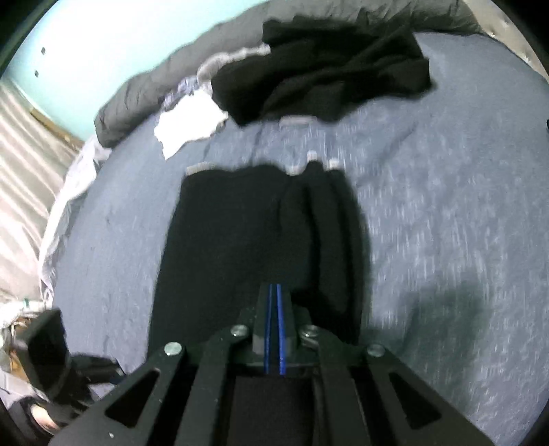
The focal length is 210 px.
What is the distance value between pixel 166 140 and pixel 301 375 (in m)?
0.572

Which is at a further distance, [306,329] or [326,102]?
[326,102]

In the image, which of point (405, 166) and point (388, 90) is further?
point (388, 90)

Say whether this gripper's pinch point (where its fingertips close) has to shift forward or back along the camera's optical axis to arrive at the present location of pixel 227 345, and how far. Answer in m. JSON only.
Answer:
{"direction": "back", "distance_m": 0.058}

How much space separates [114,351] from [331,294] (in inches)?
14.98

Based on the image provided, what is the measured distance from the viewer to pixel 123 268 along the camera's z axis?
316 millimetres

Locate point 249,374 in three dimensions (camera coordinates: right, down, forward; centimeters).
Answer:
(-0.9, 5.5, 6.7)

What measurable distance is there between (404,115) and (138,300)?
0.473 meters

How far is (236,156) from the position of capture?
0.306 metres

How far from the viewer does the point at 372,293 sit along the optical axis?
158 millimetres

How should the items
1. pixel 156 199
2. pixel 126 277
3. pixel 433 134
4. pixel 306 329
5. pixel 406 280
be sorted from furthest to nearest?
pixel 156 199 → pixel 126 277 → pixel 433 134 → pixel 406 280 → pixel 306 329

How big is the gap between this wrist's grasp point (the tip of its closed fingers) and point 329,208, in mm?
88

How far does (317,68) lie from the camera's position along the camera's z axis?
0.715ft

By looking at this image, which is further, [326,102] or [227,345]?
[326,102]

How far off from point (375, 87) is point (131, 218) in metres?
0.516

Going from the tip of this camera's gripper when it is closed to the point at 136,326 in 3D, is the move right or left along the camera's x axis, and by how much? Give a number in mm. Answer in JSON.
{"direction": "left", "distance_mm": 206}

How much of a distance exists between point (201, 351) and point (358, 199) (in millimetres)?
188

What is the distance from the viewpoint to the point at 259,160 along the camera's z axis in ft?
0.916

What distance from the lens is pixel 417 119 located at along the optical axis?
0.654 feet

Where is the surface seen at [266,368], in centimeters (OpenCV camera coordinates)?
(-0.2, 5.1, 6.7)

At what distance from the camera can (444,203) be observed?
0.153 m

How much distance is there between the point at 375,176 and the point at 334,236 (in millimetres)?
92

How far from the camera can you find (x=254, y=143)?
30.3 centimetres

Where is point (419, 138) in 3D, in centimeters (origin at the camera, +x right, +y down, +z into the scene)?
(17.9, -11.7, 19.0)

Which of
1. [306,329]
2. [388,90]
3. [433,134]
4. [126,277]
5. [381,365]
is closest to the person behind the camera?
[381,365]

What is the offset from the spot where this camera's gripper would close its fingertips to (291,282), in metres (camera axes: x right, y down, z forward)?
(0.012, 0.000, 0.021)

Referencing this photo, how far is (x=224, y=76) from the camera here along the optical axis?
0.801 ft
